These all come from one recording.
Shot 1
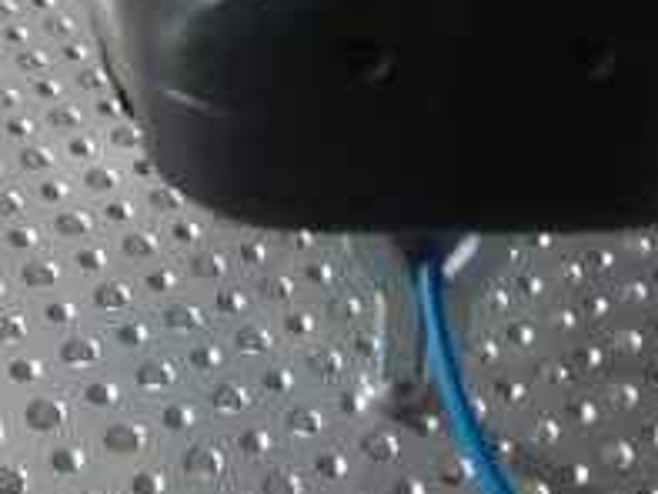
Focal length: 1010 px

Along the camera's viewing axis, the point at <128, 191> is 30.0 centimeters out.
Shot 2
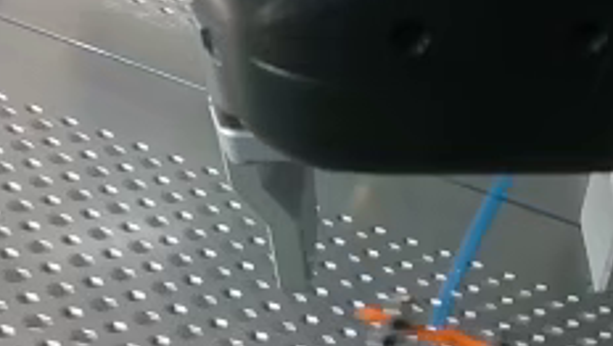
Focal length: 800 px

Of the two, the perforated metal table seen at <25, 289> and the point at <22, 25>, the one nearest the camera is the perforated metal table seen at <25, 289>.
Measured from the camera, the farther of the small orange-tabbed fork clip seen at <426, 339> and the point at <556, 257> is the point at <556, 257>.
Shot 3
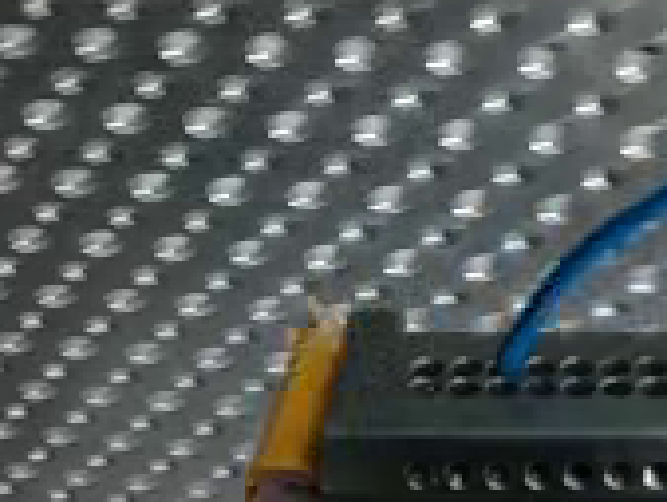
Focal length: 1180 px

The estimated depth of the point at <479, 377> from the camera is 11.1 centimeters.
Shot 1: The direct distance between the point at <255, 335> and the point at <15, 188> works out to 8.3 centimeters.
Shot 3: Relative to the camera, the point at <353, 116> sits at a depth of 26.7 centimeters.
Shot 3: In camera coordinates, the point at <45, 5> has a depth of 27.1 centimeters.
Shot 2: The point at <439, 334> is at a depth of 39.1 centimeters.
